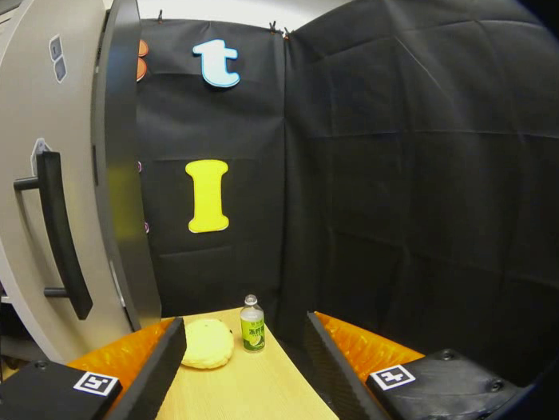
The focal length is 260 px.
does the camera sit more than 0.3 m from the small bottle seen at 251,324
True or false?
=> true
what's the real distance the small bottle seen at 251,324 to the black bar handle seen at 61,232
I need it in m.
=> 0.624
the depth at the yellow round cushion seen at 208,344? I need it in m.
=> 0.589
